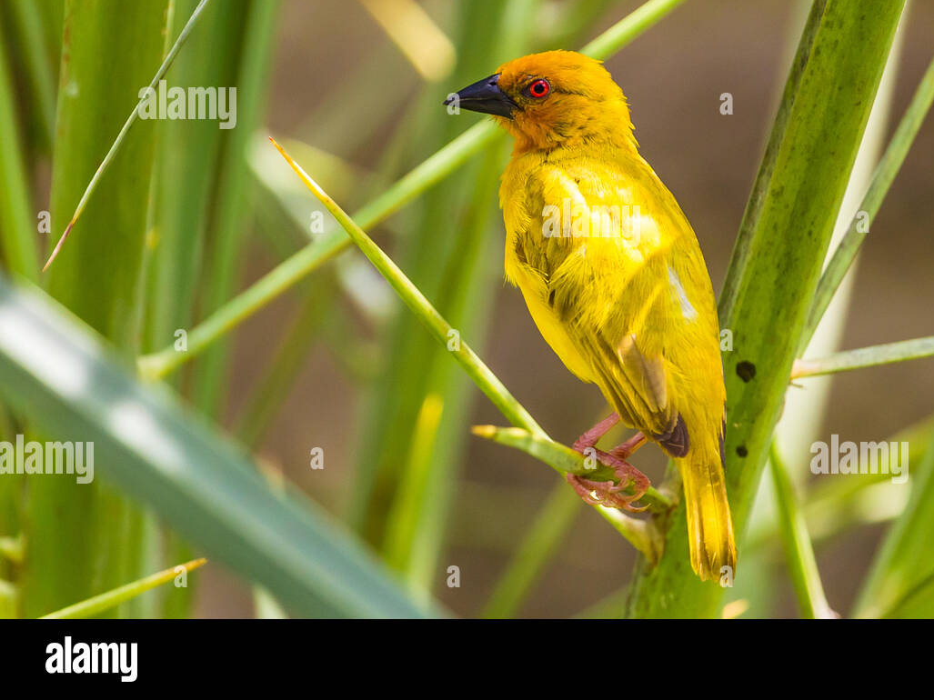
Input: Let me know the length of the yellow bird. [cm]
Output: around 14.0 cm
Input: How wide do my fingers need to spread to hold the yellow bird (cm)?
Output: I'd say 4.5 cm.
Input: Find the depth of the yellow bird. [cm]
Output: Roughly 40.3 cm.
